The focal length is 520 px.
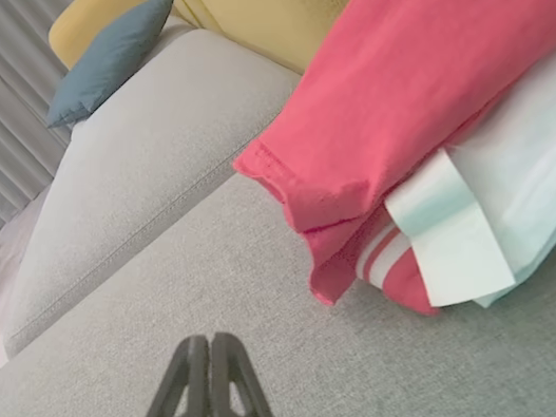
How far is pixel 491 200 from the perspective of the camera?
0.619ft

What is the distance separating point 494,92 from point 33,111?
3.885 metres

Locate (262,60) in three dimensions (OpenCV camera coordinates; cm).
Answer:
(-2.8, -21.8, 84.3)

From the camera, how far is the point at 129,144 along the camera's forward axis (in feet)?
2.773

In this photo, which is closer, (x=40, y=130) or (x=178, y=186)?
(x=178, y=186)

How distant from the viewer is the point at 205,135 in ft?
2.218

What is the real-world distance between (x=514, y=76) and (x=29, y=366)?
394mm

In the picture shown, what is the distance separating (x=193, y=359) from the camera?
9.0cm

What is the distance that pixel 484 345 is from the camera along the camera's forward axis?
0.586ft

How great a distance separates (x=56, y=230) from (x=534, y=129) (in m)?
0.715

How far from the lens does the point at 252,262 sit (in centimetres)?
29.5

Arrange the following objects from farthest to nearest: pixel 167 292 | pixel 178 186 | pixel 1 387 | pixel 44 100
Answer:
pixel 44 100 → pixel 178 186 → pixel 1 387 → pixel 167 292

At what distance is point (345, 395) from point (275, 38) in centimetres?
67.3

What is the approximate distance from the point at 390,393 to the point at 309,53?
1.818 ft

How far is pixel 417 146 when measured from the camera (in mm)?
196

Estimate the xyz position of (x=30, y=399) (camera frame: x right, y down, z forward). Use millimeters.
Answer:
(-179, 136, 340)

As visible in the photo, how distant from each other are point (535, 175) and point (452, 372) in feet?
0.225

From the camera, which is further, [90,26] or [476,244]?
[90,26]

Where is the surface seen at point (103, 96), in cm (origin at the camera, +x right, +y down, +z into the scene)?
(-53.9, -34.5, 163.8)

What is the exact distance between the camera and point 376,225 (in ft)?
0.699

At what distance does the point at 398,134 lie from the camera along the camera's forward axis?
0.198 meters

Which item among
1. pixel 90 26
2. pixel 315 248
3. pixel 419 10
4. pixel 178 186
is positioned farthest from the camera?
pixel 90 26

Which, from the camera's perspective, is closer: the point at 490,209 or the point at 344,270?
the point at 490,209
